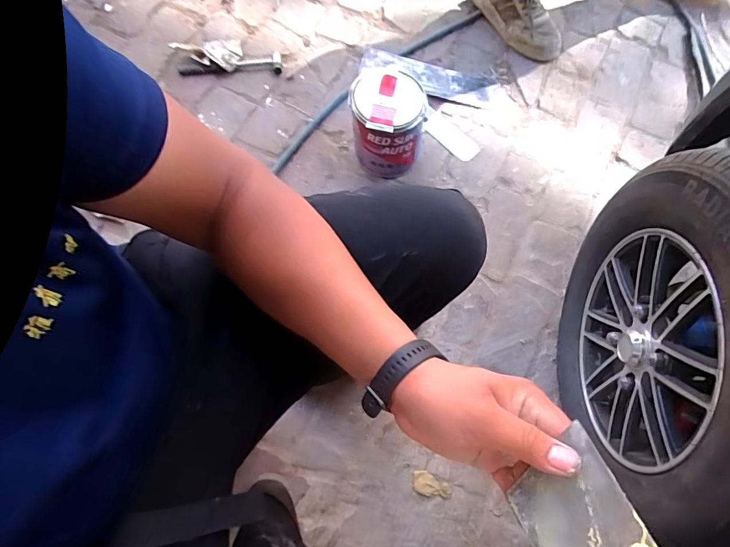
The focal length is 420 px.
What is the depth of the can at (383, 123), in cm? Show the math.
Opposite edges: (386, 68), (386, 179)
Actual size ≈ 24.3 cm
Size in pixels = 179 - 68 = 111 px
Depth = focal length × actual size / size in pixels = 420 × 24.3 / 111 = 91.9 cm
